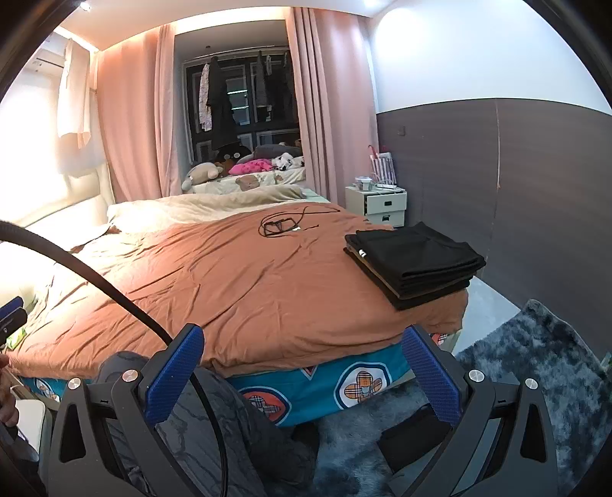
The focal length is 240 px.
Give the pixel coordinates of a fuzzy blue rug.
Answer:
(536, 363)

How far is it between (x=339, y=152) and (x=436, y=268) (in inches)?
73.32

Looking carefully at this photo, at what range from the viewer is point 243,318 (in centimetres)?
52.2

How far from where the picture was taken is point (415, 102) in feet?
4.442

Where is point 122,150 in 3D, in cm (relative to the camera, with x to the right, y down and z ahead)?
(-156.7, -93.3, 145.7)

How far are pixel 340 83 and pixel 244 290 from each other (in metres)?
2.022

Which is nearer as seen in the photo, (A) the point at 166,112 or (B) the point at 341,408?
(B) the point at 341,408

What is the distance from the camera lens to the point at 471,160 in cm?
112.6

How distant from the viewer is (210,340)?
18.10 inches

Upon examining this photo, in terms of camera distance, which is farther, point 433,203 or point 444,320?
point 433,203

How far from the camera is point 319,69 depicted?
5.444ft

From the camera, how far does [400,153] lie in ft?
5.524

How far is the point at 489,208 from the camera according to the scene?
1.105 metres

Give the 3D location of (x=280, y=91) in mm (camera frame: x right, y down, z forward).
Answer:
(-268, -1788, 2120)

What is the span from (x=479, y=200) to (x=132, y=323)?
5.684 ft

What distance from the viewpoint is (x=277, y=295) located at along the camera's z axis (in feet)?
1.976

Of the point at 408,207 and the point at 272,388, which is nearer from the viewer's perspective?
the point at 272,388

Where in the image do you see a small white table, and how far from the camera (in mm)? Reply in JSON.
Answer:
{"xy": [377, 203], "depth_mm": 1874}

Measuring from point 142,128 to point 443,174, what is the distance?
2.318 m
